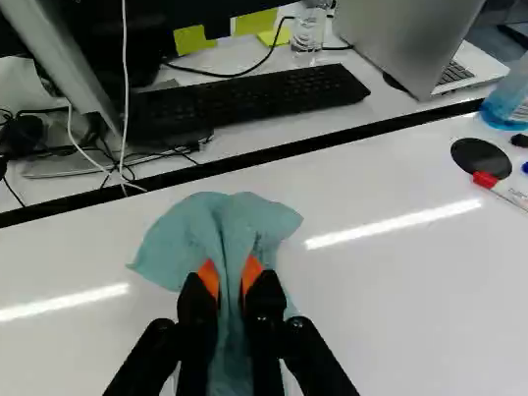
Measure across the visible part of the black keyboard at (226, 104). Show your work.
Actual size ≈ 42.5 cm
Endpoints: (130, 119), (363, 84)
Size in pixels = √((363 − 130)² + (119 − 84)²) = 236 px
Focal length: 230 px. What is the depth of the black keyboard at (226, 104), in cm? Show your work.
Depth = focal length × actual size ÷ size in pixels = 230 × 42.5 ÷ 236 = 41.4 cm
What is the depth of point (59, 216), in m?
0.369
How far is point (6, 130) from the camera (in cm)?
41.0
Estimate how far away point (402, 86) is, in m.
0.450
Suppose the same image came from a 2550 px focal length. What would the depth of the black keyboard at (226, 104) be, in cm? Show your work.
Depth = focal length × actual size ÷ size in pixels = 2550 × 42.5 ÷ 236 = 459.2 cm
